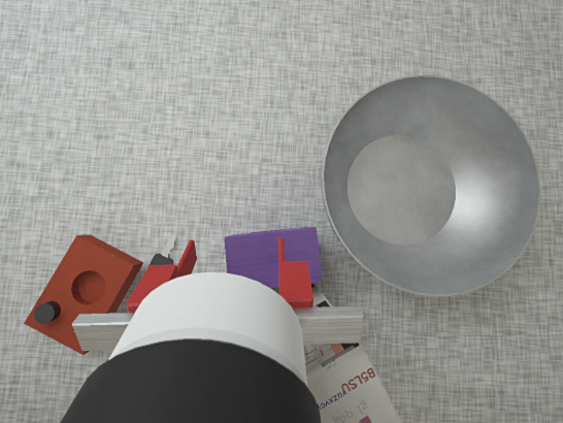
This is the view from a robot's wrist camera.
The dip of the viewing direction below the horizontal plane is 86°.
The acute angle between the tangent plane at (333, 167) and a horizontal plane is 52°.
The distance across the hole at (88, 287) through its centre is 1 in.
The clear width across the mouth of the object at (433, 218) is 7 in.
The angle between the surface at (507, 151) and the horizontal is 71°.
